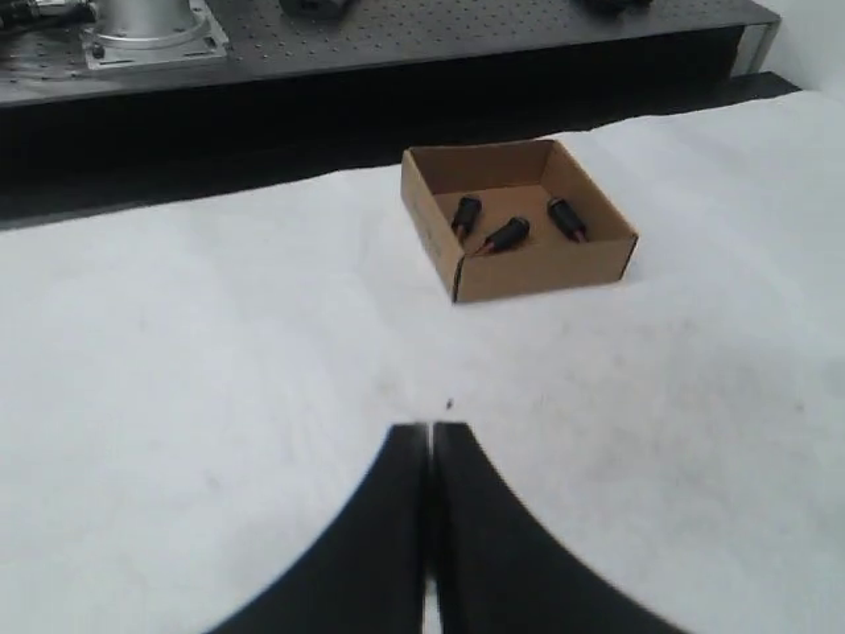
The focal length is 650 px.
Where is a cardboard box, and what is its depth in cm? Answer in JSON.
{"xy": [515, 177], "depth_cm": 67.1}
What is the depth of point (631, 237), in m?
0.560
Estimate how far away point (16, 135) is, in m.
0.639
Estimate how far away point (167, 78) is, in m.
0.665
